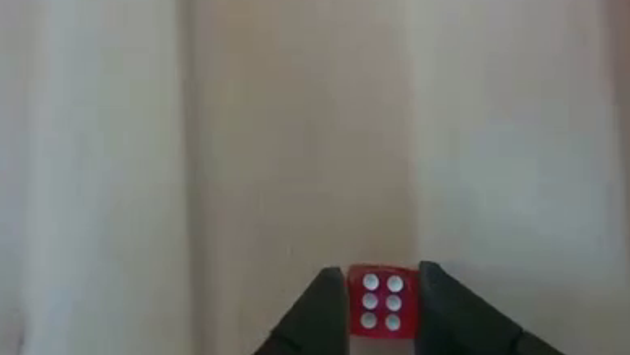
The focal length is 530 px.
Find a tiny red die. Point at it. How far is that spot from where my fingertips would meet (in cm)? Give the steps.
Where the fingertips would meet: at (383, 286), depth ≈ 11.0 cm
Tiny red die: at (383, 286), depth ≈ 10.1 cm
Forward = object depth - fingertip depth = 10.1 - 11.0 = -0.9 cm
Right of the fingertips ≈ -0.1 cm
Down from the fingertips ≈ -0.1 cm
Straight-line distance = sqrt(forward^2 + right^2 + down^2) = sqrt((-0.9)^2 + (-0.1)^2 + (-0.1)^2) = 0.9 cm
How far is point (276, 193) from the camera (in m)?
0.117
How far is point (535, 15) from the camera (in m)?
0.118
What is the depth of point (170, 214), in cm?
11.8
